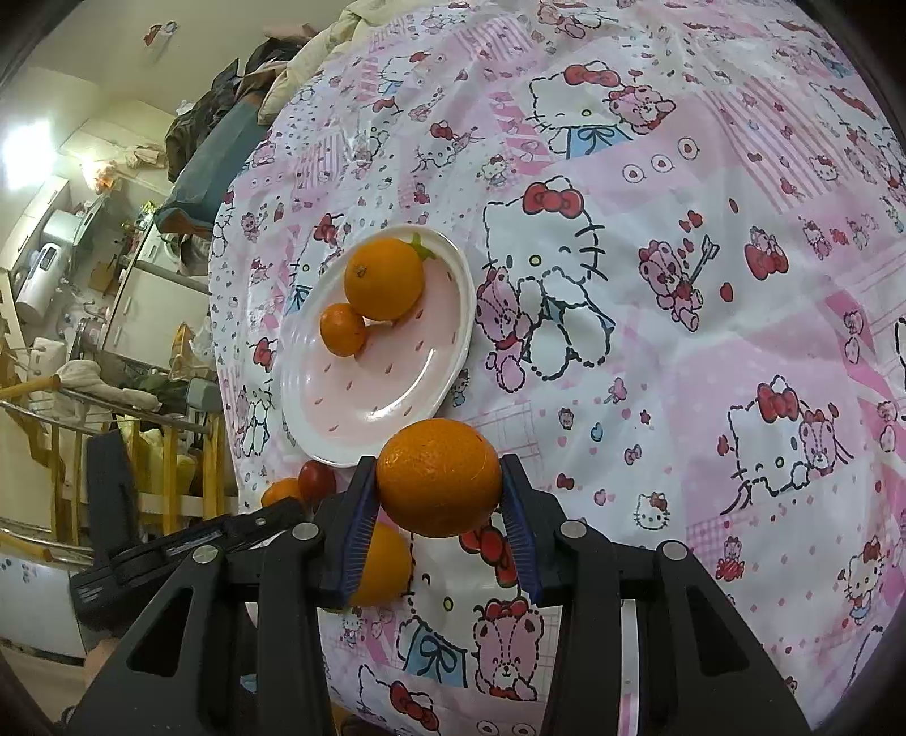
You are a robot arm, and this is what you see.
Query: Vertically in the frame, which direction is the pink cartoon-print cloth at (671,192) from the orange at (439,471): down or up?
Result: up
Query: Based on the photo, is the orange at (439,471) narrow enough to grip with fingers that open to 0.8 inches?
Result: no
Query: To be placed on the pink cartoon-print cloth at (671,192), does the plate at (344,407) have to go down or up in the frame?
Result: up
